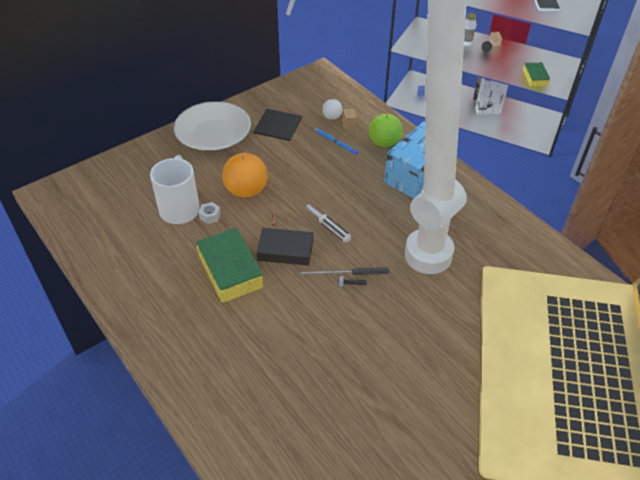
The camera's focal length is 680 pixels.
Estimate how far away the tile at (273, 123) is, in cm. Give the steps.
Real size ~ 7.3 cm
Edges: (260, 121), (296, 128)
Size in pixels = sqrt((296 - 260)**2 + (128 - 121)**2) = 37 px
Distance = focal length * real size / size in pixels = 680 * 7.3 / 37 = 134.2 cm
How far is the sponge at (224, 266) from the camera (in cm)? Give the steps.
Real size ~ 7.4 cm
Edges: (208, 275), (250, 254)
Size in pixels = sqrt((250 - 208)**2 + (275 - 254)**2) = 47 px
Distance = focal length * real size / size in pixels = 680 * 7.4 / 47 = 107.1 cm
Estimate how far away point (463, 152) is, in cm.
249.6
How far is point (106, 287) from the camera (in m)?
1.08
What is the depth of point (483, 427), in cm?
91.2
